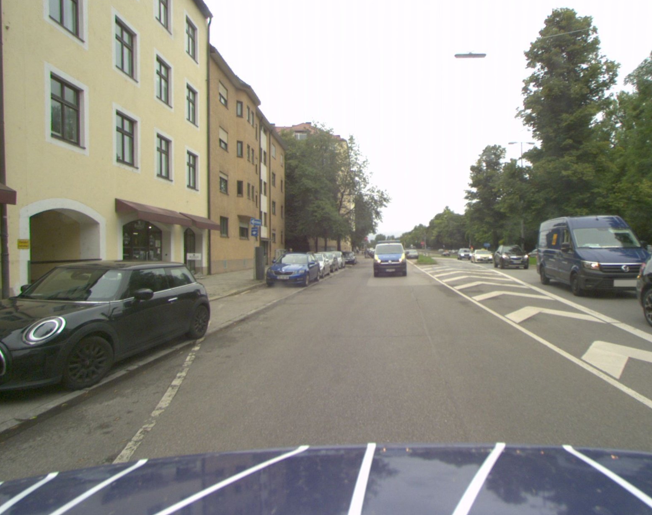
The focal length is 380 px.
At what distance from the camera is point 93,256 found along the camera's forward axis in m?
13.7

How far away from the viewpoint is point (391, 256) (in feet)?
71.7

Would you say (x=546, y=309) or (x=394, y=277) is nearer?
(x=546, y=309)

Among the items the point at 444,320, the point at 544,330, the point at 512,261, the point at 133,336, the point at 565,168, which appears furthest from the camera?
the point at 565,168

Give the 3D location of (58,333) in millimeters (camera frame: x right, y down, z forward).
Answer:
(-2920, 848, 4680)

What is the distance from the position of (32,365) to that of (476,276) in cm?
1868

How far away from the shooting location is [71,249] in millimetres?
13785

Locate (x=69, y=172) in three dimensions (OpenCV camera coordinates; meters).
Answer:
(-7.50, -2.53, 12.42)

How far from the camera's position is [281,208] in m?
40.7

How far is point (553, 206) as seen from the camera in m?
28.6

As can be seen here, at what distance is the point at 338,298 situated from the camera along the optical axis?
13.3 meters

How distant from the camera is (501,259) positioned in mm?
24663

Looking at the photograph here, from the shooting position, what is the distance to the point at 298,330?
27.3 feet

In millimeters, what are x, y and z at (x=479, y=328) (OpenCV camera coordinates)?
(3202, 1456, 7519)

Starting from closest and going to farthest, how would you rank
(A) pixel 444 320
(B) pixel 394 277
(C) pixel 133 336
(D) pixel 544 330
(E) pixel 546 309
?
(C) pixel 133 336, (D) pixel 544 330, (A) pixel 444 320, (E) pixel 546 309, (B) pixel 394 277

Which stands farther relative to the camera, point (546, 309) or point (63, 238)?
point (63, 238)

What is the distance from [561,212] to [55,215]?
31.3 m

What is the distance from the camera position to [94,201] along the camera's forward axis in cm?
1349

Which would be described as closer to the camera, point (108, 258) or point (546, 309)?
point (546, 309)

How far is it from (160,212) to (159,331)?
12.0 metres

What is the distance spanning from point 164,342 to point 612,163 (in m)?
36.2

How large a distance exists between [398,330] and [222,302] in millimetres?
6871

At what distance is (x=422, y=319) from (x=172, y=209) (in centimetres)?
1385
